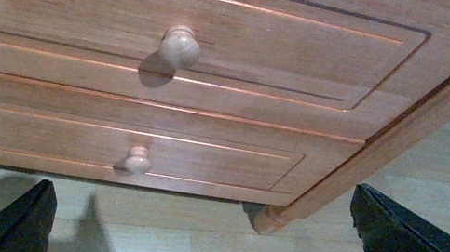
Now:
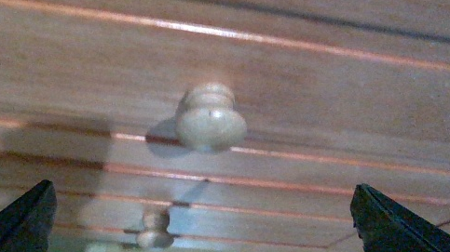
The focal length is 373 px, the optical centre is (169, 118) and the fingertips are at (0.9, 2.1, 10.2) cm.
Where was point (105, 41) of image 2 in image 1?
out of view
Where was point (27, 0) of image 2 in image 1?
out of view
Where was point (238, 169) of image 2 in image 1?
[199, 101]
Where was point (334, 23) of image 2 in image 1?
out of view
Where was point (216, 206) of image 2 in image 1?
[184, 137]
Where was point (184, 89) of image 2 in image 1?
[164, 29]
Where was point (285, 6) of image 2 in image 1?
out of view
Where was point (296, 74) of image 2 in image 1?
[230, 22]
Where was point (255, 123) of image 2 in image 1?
[208, 58]
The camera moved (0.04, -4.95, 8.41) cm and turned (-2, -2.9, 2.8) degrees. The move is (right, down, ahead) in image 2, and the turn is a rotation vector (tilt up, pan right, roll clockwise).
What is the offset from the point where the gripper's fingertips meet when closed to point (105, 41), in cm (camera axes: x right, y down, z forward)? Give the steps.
Same point in image 1: out of view, so can't triangulate
Depth ≈ 11.1 cm
Right of the camera = (x - centre x) × depth / focal length = (105 - 169) × 11.1 / 373 = -1.9 cm
Down from the camera = (y - centre y) × depth / focal length = (41 - 118) × 11.1 / 373 = -2.3 cm
From the fingertips = (right, down, depth) - fingertips = (-1.9, -2.3, 11.1) - (0.9, 2.1, 10.2) = (-2.8, -4.4, 0.9) cm
Between the fingers? no
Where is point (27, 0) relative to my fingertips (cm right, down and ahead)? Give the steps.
Same point in image 1: out of view, so can't triangulate
Depth ≈ 10.0 cm
Right of the camera = (x - centre x) × depth / focal length = (27 - 169) × 10.0 / 373 = -3.8 cm
Down from the camera = (y - centre y) × depth / focal length = (0 - 118) × 10.0 / 373 = -3.2 cm
From the fingertips = (right, down, depth) - fingertips = (-3.8, -3.2, 10.0) - (0.9, 2.1, 10.2) = (-4.7, -5.3, -0.2) cm
Between the fingers? no
